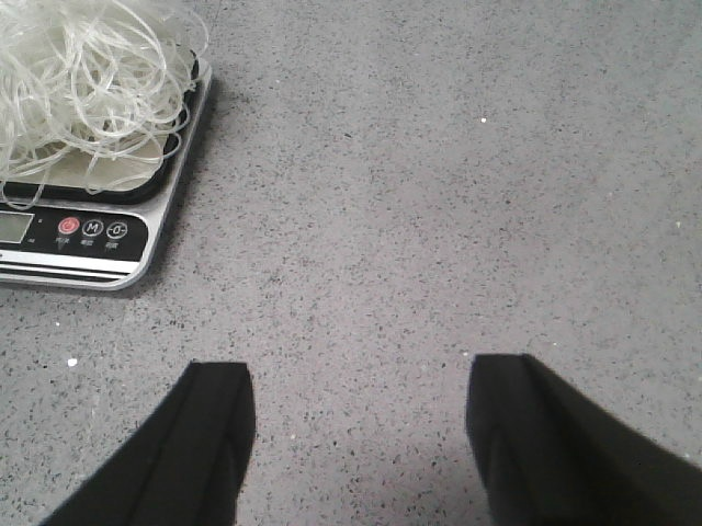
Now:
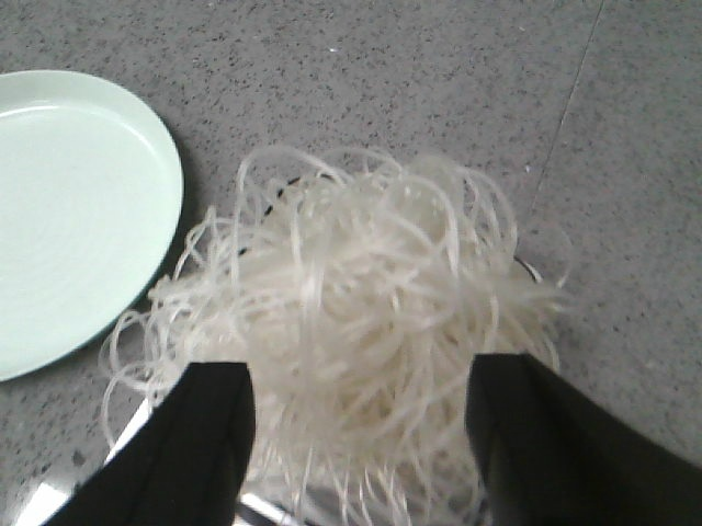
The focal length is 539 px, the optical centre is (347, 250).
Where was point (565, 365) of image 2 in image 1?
[240, 112]
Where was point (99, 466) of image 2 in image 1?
out of view
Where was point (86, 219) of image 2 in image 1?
out of view
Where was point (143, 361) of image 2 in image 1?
out of view
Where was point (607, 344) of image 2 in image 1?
[266, 97]
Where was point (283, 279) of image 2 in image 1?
out of view
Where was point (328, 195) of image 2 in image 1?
out of view
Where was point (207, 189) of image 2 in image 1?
out of view
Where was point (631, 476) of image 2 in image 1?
on the gripper
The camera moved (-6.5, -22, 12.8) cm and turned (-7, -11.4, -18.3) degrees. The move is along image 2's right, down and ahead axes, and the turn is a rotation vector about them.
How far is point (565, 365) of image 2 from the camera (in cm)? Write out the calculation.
Same point in image 1: (240, 112)
Lens distortion: small
Without the rotation = (240, 112) rotated by (7, 11.4, 18.3) degrees = (405, 31)
Shift in y = 31 − 365 = -334 px
Pixels from centre = 31 − 250 = -219 px
Depth = (focal length × move down − pixels from centre × move ahead) ÷ shift = (539 × (-22) − (-219) × 12.8) ÷ (-334) = (-11858 − (-2803.2)) ÷ (-334) = -9054.8 ÷ (-334) = 27.1 cm
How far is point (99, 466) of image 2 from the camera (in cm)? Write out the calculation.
Same point in image 1: out of view, so can't triangulate
Depth ≈ 24.8 cm
